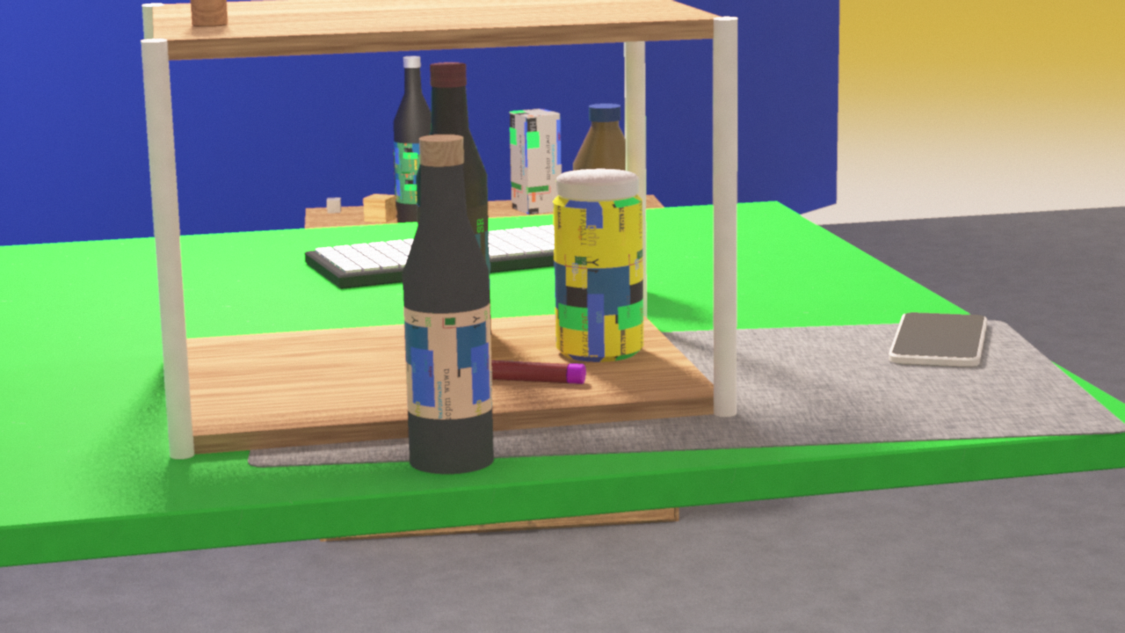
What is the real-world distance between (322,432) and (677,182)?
4614mm

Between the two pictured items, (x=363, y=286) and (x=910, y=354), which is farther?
(x=363, y=286)

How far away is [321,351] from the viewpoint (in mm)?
1669

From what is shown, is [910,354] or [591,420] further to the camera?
[910,354]

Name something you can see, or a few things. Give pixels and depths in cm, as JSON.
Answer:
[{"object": "marker", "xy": [538, 372], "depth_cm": 155.7}, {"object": "jar", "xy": [598, 265], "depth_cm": 159.4}]

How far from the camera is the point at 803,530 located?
3.698 metres

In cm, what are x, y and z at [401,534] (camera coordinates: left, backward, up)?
(29.7, -369.0, -40.1)

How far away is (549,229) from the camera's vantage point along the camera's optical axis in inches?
84.26

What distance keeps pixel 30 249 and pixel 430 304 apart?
0.942m

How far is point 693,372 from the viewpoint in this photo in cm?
158.5

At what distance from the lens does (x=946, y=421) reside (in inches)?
58.75

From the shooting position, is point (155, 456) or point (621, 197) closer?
point (155, 456)

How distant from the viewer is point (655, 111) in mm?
5884

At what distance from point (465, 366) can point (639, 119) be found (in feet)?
1.442

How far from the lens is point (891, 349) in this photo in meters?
1.665

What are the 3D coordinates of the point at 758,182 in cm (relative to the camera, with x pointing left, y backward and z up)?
(-62.2, -637.4, 42.7)

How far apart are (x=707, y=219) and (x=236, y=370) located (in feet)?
2.591

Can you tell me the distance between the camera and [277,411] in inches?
59.04
